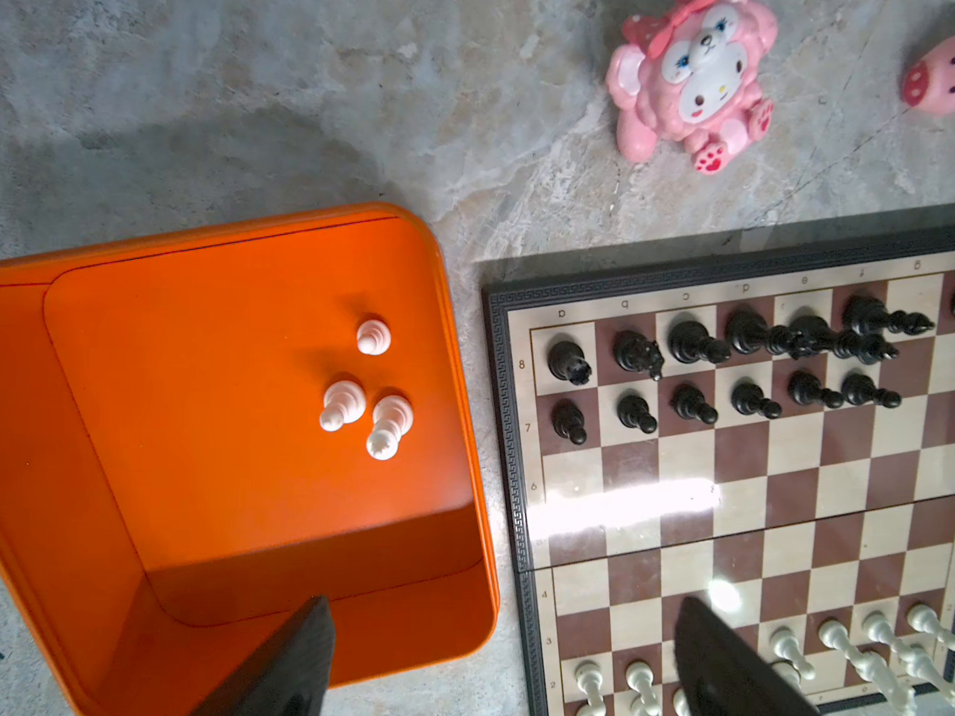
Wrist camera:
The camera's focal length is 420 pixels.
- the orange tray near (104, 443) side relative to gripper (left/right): left
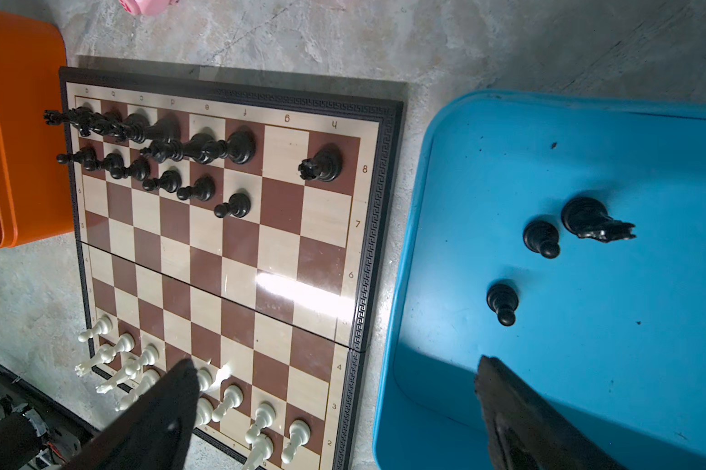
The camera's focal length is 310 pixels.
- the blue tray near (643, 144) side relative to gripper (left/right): right
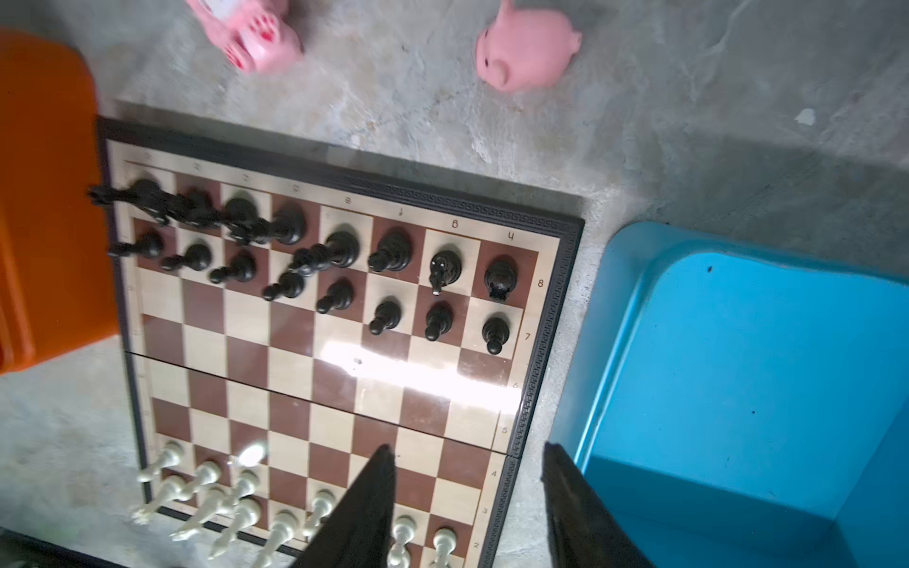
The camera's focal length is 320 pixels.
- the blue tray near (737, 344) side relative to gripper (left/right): right
